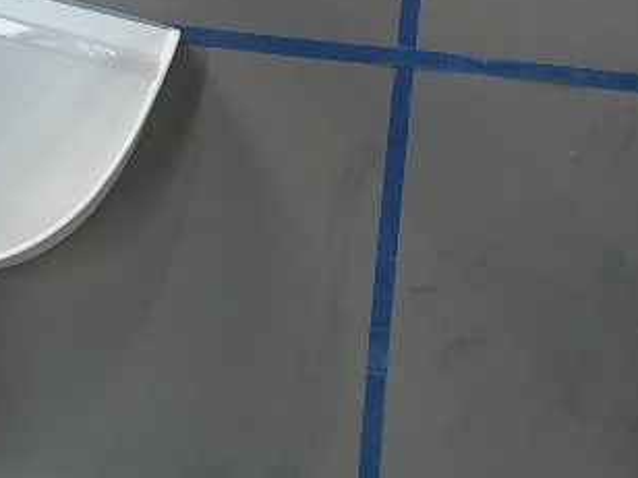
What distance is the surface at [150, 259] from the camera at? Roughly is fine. 18 in.
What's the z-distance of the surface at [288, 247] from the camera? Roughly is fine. That's 19 in.
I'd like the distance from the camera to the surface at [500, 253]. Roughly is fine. Close to 19 in.
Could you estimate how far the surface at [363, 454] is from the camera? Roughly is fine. Roughly 18 in from the viewpoint.
